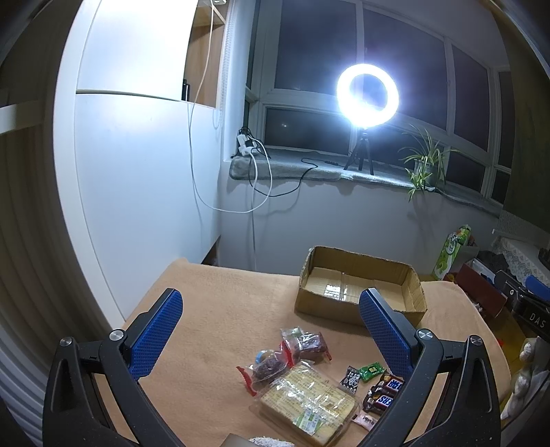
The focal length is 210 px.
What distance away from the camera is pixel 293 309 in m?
0.388

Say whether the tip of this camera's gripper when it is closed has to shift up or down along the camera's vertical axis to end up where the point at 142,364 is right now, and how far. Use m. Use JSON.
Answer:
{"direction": "down", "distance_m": 0.020}

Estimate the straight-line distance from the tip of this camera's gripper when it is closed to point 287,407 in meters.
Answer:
0.187

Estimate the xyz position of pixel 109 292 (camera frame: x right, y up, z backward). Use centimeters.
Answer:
(-27.0, -10.6, -26.5)

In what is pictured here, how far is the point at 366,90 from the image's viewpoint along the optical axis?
677mm

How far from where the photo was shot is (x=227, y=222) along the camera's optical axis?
89.1cm

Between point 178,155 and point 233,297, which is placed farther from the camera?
point 178,155

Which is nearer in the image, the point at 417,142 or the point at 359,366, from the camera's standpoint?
the point at 359,366

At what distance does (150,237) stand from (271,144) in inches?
51.25

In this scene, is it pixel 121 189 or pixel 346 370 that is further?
pixel 121 189

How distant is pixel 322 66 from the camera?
1176mm

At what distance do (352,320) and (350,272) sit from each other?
0.528 ft

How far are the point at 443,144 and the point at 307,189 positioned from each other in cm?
151.5

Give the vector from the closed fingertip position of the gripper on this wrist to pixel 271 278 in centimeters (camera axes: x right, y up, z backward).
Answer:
(0.1, -7.7, -33.8)

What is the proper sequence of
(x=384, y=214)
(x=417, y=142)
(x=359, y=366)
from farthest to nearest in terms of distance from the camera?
(x=417, y=142) → (x=384, y=214) → (x=359, y=366)

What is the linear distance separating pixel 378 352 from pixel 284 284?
0.814ft

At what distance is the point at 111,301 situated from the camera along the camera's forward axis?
26.9 centimetres

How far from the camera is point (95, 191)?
22.5cm

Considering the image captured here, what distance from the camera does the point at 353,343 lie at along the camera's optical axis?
1.026ft

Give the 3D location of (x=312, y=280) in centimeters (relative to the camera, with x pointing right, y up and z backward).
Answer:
(9.4, -11.7, -46.4)

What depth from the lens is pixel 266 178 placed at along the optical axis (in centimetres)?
79.4

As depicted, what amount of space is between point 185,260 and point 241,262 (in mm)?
465

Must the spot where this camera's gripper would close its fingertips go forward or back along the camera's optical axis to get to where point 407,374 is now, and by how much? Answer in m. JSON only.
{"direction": "back", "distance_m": 0.078}

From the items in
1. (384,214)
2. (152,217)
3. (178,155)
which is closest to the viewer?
(152,217)

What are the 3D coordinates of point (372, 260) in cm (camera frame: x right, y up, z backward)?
(24.1, -7.5, -46.0)

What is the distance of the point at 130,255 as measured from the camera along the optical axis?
329 millimetres

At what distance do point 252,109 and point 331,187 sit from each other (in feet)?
3.050
